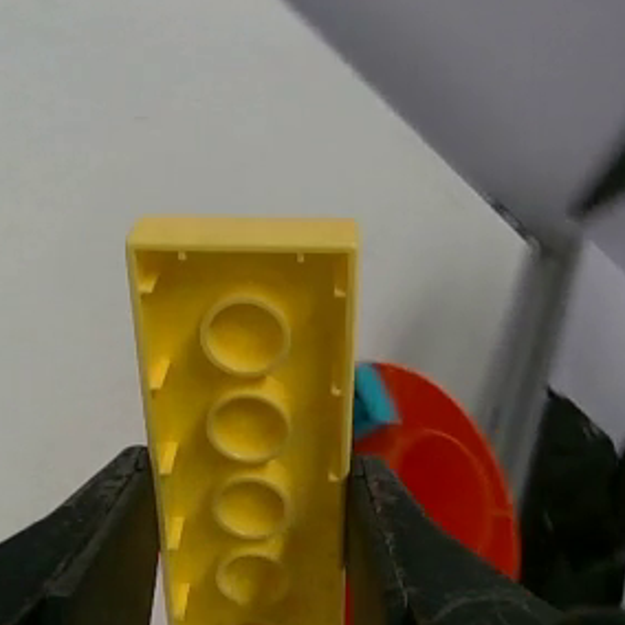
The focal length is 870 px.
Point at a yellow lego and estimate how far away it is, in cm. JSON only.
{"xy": [245, 302], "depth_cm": 12.8}
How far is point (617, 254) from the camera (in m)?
0.787
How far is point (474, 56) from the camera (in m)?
0.692
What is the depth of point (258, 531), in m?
0.144
